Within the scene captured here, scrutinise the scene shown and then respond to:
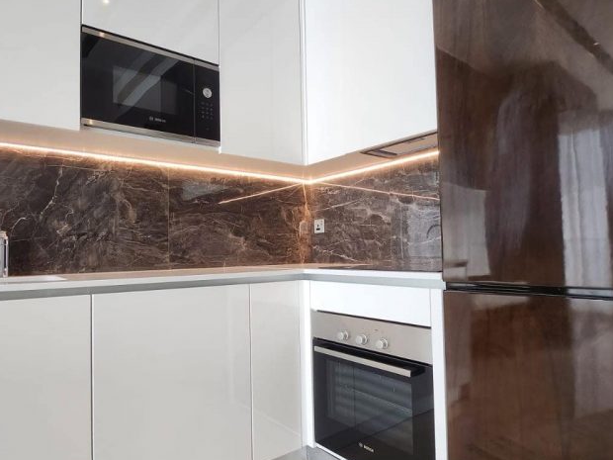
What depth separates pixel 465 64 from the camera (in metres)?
1.41

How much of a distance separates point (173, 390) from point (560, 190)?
138 centimetres

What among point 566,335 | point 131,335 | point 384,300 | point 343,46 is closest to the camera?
point 566,335

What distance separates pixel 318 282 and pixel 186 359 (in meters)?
0.68

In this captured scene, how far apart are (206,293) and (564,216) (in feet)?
3.88

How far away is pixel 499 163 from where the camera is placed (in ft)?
4.28

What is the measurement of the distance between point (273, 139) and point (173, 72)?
1.91ft

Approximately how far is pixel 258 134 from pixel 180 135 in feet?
1.38

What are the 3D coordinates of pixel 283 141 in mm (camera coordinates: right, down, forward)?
(-134, -458, 2160)

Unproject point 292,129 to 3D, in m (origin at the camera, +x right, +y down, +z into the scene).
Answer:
(-0.09, -0.54, 2.21)

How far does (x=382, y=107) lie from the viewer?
1842 mm

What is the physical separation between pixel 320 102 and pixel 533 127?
1.16 m

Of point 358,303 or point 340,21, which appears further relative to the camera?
point 340,21

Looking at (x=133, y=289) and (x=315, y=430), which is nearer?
(x=133, y=289)

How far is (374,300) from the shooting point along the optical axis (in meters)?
1.64

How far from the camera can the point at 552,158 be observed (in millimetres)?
1198

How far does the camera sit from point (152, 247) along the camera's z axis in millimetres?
1996

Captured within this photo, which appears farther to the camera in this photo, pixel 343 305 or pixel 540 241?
pixel 343 305

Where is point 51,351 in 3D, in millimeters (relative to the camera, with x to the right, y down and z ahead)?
(-801, 381, 1190)

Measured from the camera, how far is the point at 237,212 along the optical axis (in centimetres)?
236

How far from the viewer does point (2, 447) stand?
1.09 meters

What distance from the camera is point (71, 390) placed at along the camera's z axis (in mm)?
1216

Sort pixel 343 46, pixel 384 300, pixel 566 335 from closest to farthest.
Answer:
pixel 566 335, pixel 384 300, pixel 343 46
